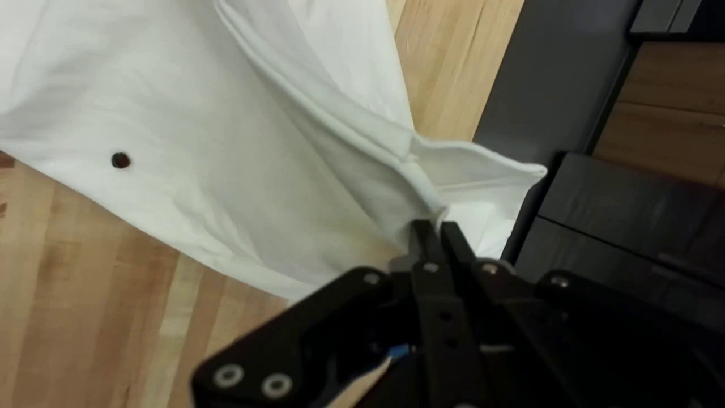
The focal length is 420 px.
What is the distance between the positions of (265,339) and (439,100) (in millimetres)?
455

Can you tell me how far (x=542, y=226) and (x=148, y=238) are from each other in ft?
7.62

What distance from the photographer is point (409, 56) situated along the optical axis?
0.46 metres

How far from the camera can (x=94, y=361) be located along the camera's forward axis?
1.257 feet

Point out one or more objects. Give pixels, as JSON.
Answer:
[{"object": "cream cloth tote bag", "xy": [226, 130]}]

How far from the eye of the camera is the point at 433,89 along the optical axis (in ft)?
1.62

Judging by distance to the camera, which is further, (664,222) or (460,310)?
(664,222)

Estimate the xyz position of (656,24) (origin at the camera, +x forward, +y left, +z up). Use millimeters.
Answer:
(2104, -1484, 909)

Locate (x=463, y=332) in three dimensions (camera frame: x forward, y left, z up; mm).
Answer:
(90, -22, -28)

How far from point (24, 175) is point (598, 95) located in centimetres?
261.0

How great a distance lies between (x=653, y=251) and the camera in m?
1.90

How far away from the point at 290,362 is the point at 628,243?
2299 millimetres

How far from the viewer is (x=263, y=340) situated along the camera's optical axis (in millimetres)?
92

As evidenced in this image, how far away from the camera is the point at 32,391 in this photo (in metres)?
0.36

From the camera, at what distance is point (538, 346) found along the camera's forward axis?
8.7cm

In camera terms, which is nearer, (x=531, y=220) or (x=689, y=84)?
(x=689, y=84)

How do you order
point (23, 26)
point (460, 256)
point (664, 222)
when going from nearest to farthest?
point (460, 256)
point (23, 26)
point (664, 222)

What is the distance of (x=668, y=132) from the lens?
79.39 inches
